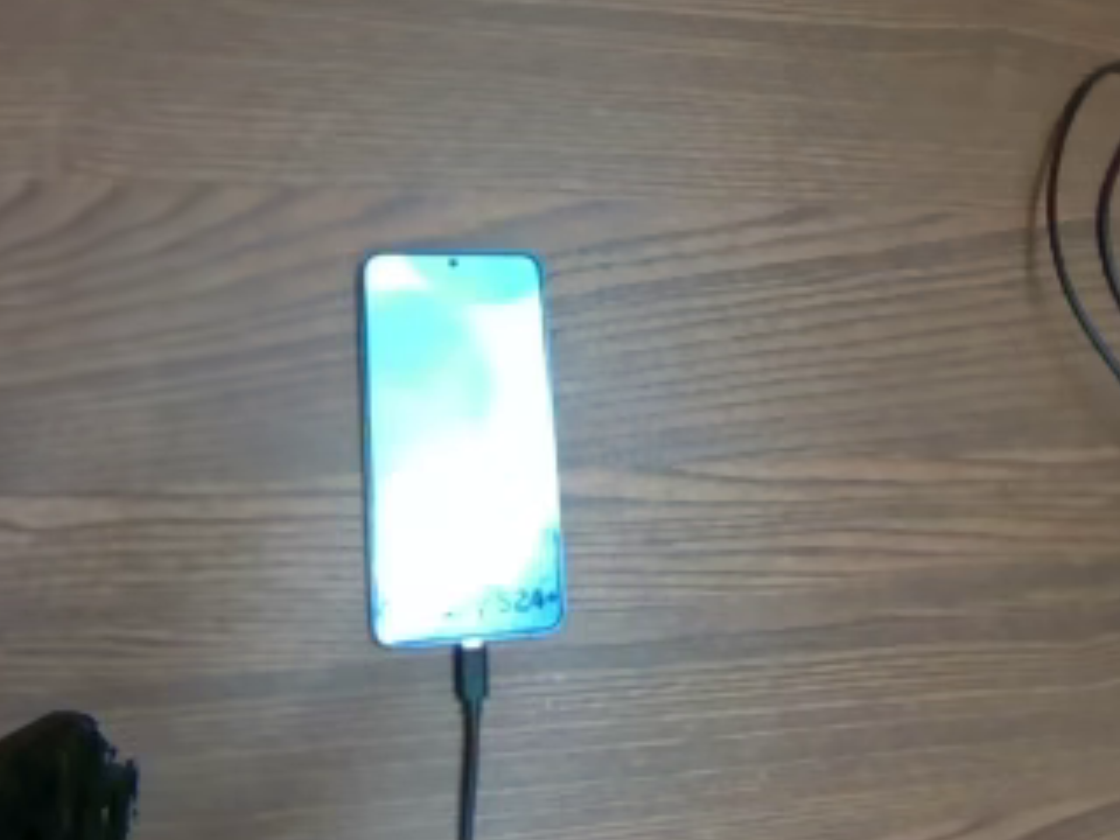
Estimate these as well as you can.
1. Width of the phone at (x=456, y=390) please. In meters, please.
0.075 meters.
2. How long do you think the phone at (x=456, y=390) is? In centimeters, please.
15.6 centimeters.
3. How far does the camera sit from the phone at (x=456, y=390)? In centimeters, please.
46.3 centimeters.
